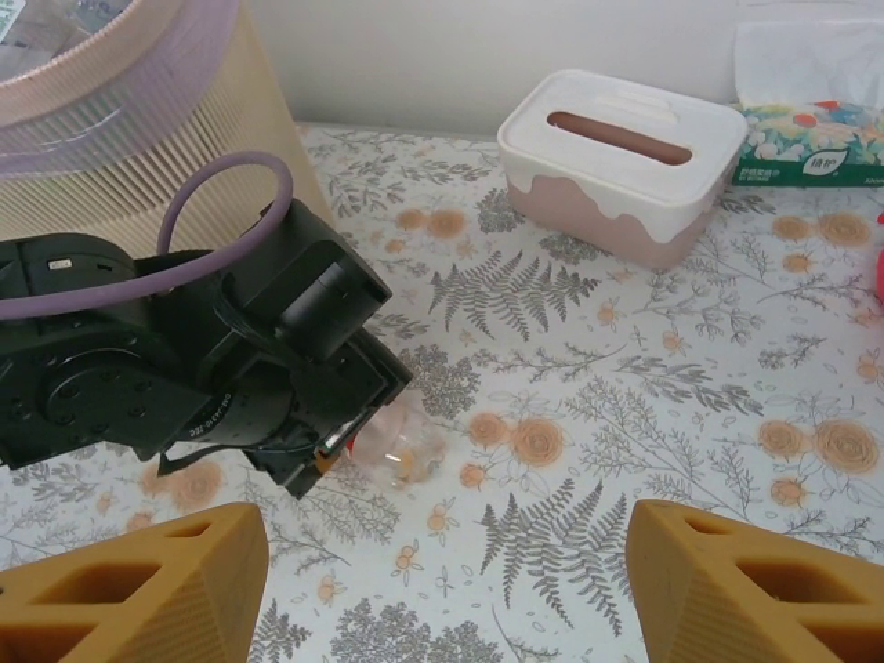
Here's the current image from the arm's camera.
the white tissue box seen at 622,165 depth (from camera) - 44.6 cm
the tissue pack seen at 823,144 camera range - 45.2 cm
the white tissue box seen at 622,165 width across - 19.3 cm
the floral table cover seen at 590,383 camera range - 44.4 cm
